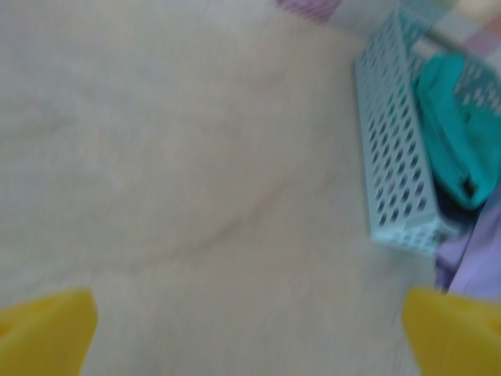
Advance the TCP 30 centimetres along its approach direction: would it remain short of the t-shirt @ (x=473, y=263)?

No.

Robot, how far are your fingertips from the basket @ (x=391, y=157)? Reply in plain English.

Roughly 28.3 centimetres.

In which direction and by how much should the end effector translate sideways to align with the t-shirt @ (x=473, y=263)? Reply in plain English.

Looks like 19.0 centimetres right.

